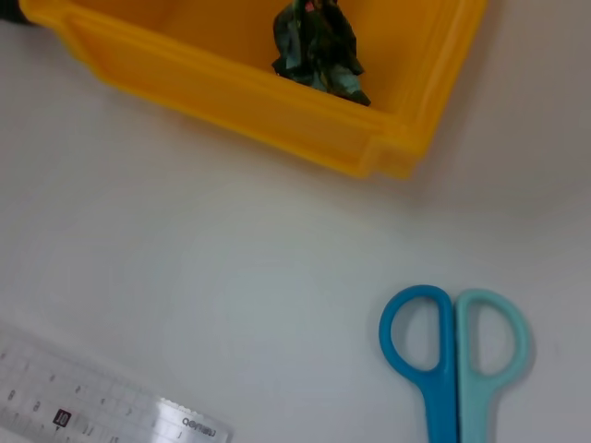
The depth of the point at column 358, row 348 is 20.4cm.
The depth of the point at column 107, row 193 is 22.8cm.
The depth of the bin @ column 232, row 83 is 17.9cm.
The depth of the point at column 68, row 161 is 23.3cm.
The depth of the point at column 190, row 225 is 22.2cm.
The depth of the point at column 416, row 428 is 19.4cm.
